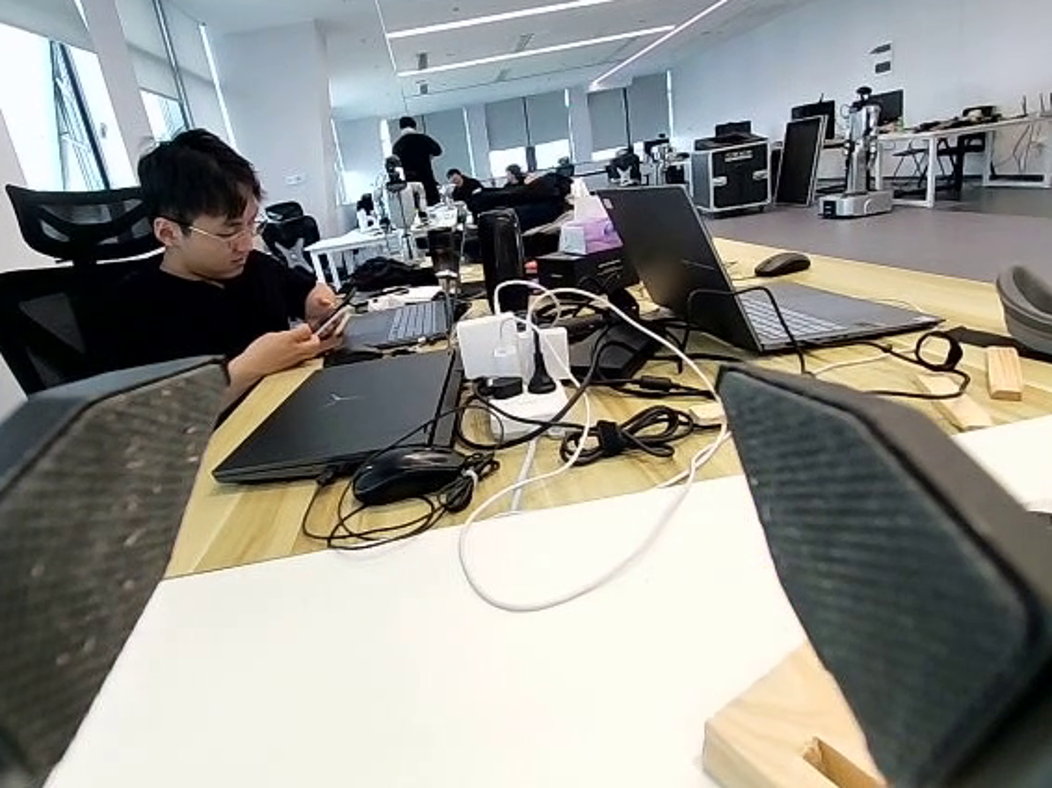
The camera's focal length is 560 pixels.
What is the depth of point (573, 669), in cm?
31.3
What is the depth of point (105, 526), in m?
0.067
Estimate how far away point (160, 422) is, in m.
0.077
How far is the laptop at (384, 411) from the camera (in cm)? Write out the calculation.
Physical span: about 25.9 cm
Edges: (252, 434), (458, 399)
Span in pixels = sqrt((458 - 252)^2 + (434 - 399)^2) = 209 px
Depth = focal length * physical span / span in pixels = 560 * 25.9 / 209 = 69.4 cm
